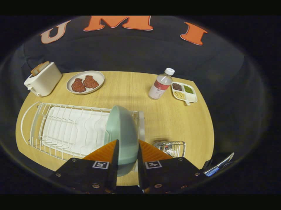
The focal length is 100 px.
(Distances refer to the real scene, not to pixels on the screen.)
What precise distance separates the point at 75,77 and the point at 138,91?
1.092ft

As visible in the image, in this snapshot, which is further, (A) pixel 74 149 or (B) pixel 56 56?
(B) pixel 56 56

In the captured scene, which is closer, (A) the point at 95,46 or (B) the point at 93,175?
(B) the point at 93,175

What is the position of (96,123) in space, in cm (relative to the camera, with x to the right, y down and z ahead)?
(-15.8, 7.5, 31.2)

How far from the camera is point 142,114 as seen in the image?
276 mm

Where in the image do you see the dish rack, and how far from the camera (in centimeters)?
(66, 128), 27.4 centimeters

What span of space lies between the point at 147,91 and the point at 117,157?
0.375m

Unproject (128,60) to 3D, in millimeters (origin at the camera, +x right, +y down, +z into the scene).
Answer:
(-56, -280, 461)

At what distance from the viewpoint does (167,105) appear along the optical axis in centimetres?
41.8

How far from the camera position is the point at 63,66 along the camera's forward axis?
1.361 ft

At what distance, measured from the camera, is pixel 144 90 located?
1.428 ft

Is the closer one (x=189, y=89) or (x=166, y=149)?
(x=166, y=149)

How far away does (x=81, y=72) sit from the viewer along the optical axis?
40.3cm

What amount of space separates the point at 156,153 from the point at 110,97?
33.8cm

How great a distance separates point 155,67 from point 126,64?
0.556ft

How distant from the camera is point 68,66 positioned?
42.9 cm

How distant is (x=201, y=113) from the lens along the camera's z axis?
440mm

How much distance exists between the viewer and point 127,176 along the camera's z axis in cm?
24.5
